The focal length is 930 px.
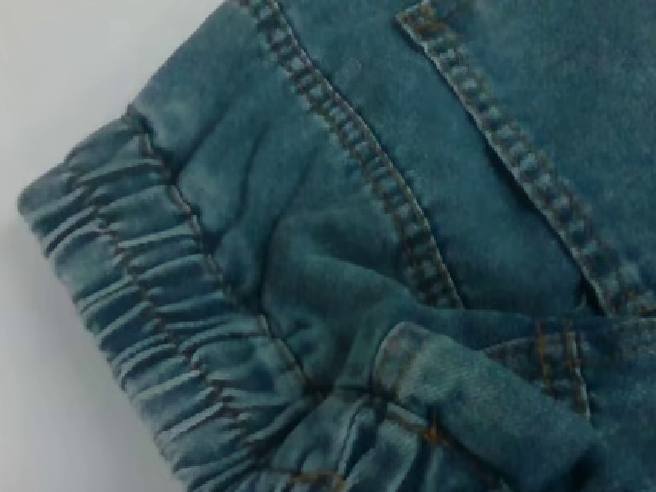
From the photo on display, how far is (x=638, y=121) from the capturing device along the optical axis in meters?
0.264

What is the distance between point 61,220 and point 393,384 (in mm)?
102

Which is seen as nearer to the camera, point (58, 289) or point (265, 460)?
point (265, 460)

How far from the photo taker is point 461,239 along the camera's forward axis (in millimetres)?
247

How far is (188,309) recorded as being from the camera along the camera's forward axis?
0.820 ft

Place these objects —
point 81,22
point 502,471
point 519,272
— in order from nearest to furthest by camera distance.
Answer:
point 502,471 < point 519,272 < point 81,22

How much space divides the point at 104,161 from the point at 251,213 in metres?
0.042

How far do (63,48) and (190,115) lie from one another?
0.066m

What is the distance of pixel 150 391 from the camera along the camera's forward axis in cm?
24.1

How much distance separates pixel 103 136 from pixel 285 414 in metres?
0.092

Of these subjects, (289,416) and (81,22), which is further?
(81,22)

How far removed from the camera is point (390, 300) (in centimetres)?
23.7

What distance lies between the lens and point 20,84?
11.67 inches

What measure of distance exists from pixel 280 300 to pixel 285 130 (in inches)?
2.01

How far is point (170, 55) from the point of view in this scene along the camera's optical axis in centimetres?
26.9

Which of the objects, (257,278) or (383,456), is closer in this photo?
(383,456)

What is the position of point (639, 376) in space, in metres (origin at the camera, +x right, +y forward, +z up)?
(0.079, 0.237, -0.033)

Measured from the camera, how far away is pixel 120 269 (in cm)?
25.4

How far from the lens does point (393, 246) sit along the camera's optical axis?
244 mm

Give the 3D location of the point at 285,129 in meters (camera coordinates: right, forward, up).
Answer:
(-0.012, 0.266, 0.033)

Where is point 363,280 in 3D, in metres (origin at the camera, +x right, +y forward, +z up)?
(0.009, 0.241, -0.009)

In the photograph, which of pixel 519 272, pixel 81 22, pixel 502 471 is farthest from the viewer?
pixel 81 22

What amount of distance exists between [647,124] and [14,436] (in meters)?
0.194
